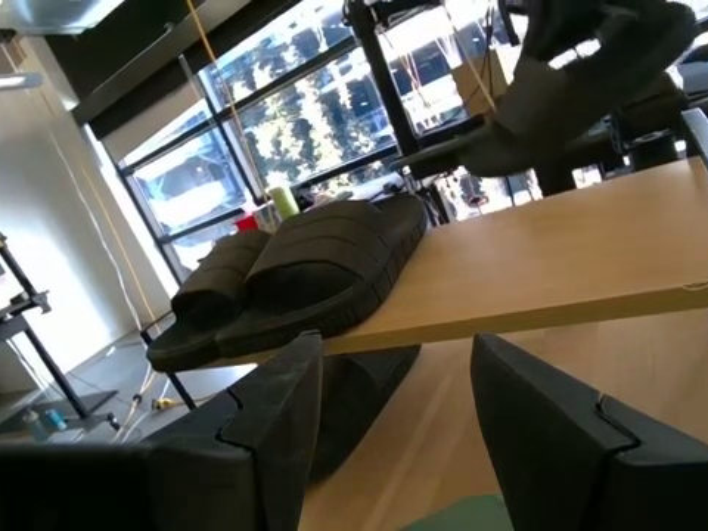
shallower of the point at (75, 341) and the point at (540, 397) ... The point at (540, 397).
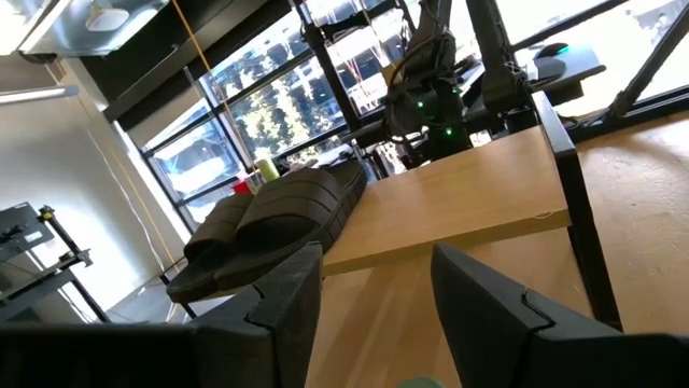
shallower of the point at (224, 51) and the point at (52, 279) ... The point at (52, 279).
